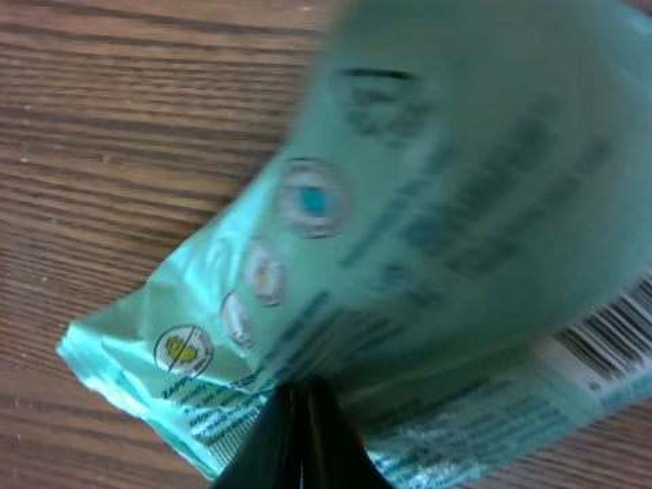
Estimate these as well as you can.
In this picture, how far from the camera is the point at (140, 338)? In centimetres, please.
9.4

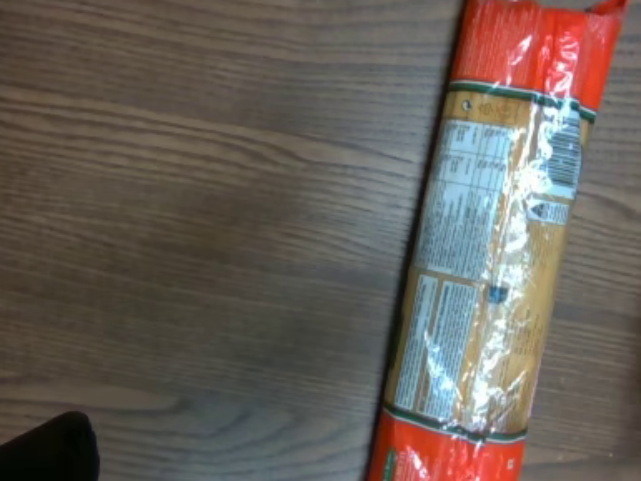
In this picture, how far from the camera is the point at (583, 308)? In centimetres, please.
31.3

